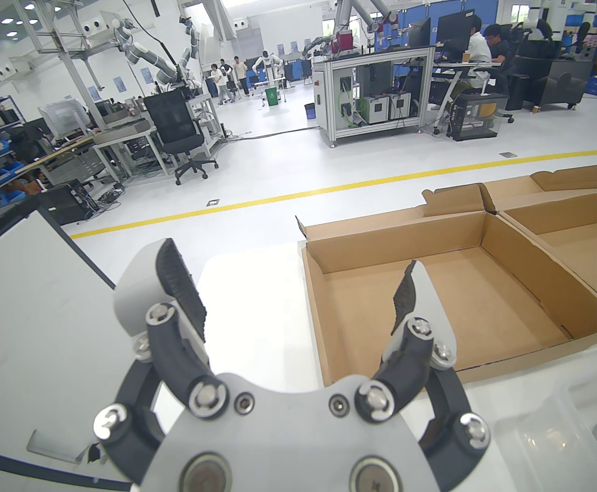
The depth of the grey panel located at <48, 298> is 0.4 m.
Measured point to point, point <70, 114> and the grey panel located at <48, 298> are 4.2 m apart.
The direct distance between point <208, 212> and point <210, 190> works out to 0.5 m.
